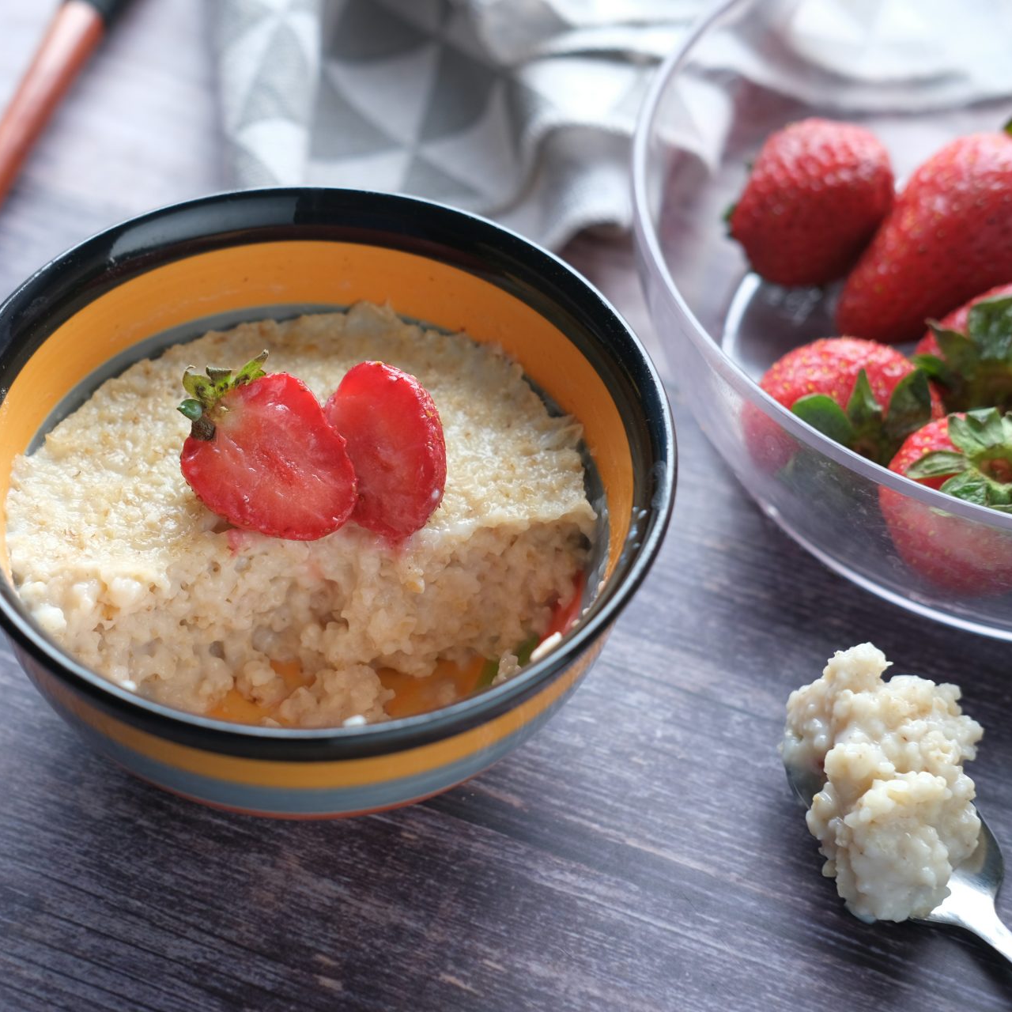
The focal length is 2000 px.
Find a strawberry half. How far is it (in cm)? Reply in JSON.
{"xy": [266, 452], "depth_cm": 36.7}
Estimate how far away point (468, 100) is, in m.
0.508
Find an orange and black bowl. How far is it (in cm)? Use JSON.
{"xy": [296, 280], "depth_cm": 40.4}
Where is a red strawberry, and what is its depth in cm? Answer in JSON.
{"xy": [844, 398], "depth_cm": 40.5}
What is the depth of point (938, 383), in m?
0.412
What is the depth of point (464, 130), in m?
0.502
